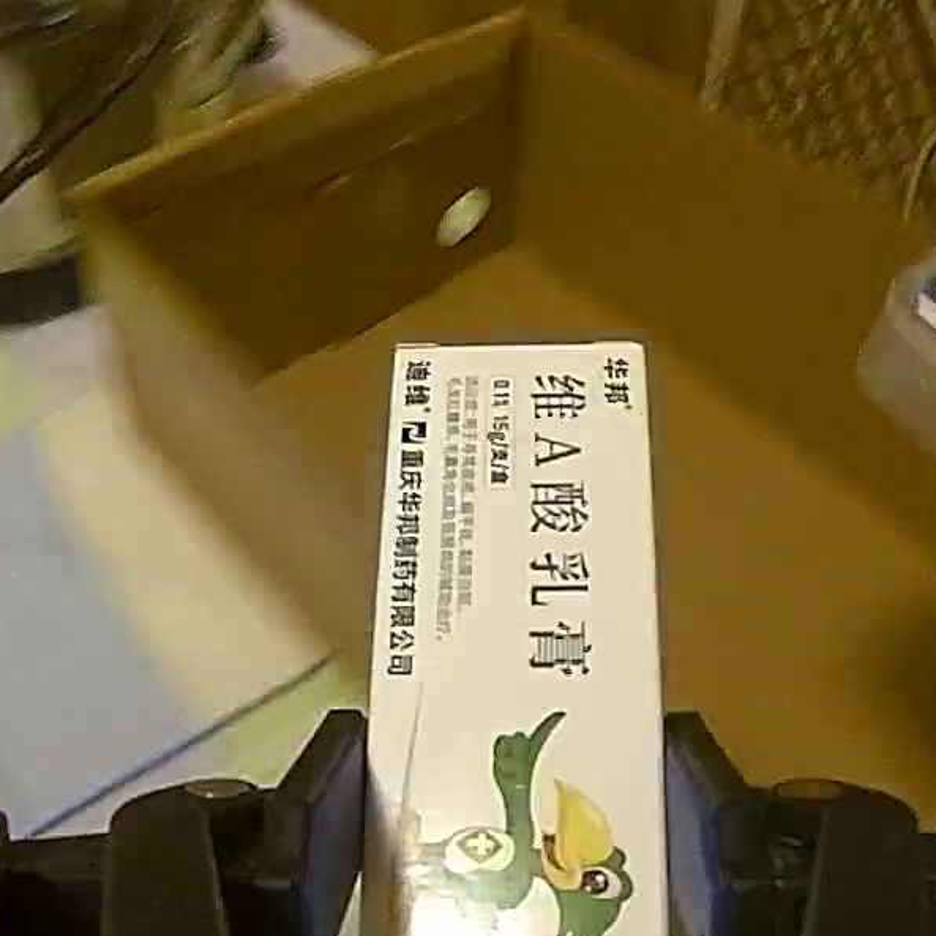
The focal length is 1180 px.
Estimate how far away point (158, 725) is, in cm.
38.6
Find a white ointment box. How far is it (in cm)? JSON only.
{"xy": [518, 646], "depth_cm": 15.0}
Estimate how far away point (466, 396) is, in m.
0.172
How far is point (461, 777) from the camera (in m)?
0.141
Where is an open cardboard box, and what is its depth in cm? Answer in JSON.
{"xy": [289, 187], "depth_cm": 44.0}
